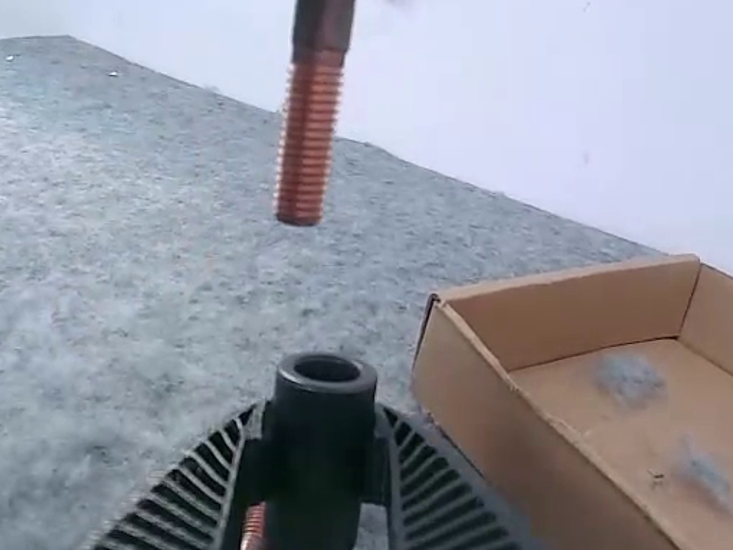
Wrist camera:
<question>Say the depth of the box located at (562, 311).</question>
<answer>25.1 cm.</answer>
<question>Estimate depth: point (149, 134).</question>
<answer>43.4 cm.</answer>
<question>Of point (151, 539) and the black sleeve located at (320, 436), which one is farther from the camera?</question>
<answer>The black sleeve located at (320, 436).</answer>
